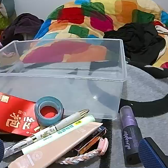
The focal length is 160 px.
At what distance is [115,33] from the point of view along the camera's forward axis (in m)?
0.749

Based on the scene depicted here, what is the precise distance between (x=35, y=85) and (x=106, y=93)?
0.099 m

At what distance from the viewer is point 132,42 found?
69.3 centimetres

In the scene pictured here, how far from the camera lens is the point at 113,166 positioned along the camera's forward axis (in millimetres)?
168

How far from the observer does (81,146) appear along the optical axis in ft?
0.567

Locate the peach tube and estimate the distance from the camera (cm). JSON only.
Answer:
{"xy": [47, 157], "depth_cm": 15.9}

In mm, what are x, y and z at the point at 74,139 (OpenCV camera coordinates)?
(-11, 63, 175)

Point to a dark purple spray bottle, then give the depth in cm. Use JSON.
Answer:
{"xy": [129, 134], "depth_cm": 18.2}

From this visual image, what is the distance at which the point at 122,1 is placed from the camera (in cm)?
84.6

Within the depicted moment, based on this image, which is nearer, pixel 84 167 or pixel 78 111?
pixel 84 167

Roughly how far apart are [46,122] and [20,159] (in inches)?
2.41

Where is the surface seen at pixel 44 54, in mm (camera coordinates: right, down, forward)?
(-93, -70, 364)

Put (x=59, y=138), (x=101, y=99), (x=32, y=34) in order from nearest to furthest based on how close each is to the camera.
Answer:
(x=59, y=138), (x=101, y=99), (x=32, y=34)

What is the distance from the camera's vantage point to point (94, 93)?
0.690 ft

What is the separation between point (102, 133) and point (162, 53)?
57.3 centimetres

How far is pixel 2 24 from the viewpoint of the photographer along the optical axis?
1.604 m

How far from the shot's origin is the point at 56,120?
205 mm

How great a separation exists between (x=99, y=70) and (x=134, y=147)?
221 mm

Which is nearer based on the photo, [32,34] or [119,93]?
[119,93]
